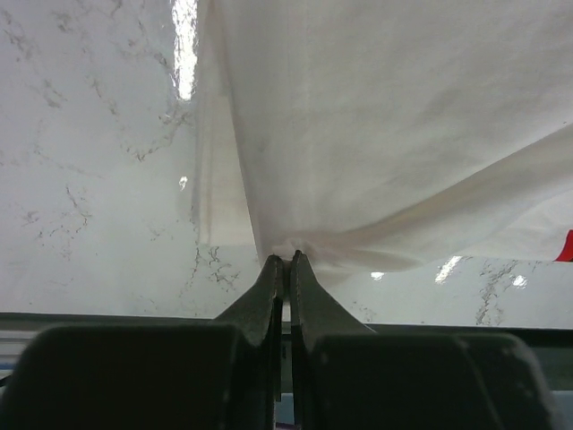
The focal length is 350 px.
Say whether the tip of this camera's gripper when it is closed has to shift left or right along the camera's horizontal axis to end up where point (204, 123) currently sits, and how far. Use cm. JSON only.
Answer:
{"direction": "left", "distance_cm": 3.7}

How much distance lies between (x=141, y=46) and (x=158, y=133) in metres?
0.038

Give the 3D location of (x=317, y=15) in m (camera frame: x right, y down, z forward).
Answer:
(0.009, -0.074, 0.128)

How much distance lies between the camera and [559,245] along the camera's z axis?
0.723 feet

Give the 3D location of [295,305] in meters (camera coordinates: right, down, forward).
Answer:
(0.001, 0.023, 0.090)

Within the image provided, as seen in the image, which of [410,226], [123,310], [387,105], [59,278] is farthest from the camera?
[123,310]

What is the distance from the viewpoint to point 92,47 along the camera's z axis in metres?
0.130

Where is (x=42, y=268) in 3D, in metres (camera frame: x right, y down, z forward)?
(-0.156, 0.033, 0.218)

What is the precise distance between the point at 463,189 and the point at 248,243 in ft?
0.401

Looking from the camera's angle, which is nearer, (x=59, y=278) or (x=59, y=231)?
(x=59, y=231)

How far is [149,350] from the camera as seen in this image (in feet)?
0.106

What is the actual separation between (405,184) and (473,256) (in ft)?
0.334

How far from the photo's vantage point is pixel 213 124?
6.14 inches

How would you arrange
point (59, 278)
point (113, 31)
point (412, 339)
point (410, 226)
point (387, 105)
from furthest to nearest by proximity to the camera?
point (59, 278), point (410, 226), point (387, 105), point (113, 31), point (412, 339)

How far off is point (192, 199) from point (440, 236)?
134 mm

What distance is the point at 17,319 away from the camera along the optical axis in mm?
257

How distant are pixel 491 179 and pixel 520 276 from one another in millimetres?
129

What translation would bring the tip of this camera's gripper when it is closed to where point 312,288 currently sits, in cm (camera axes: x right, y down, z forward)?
(0.8, 0.2, -4.7)

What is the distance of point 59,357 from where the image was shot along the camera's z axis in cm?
3.2

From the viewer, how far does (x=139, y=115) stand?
150 mm

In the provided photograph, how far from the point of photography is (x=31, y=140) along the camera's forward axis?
0.508 feet

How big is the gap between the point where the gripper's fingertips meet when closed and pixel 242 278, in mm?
98

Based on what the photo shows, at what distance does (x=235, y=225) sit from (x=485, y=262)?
0.579ft

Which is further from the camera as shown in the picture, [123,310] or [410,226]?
[123,310]

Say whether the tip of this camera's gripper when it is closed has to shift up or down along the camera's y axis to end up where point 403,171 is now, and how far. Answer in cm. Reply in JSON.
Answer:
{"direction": "up", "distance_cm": 4.1}

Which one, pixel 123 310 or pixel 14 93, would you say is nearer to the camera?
pixel 14 93

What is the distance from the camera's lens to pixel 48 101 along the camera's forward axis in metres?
0.143
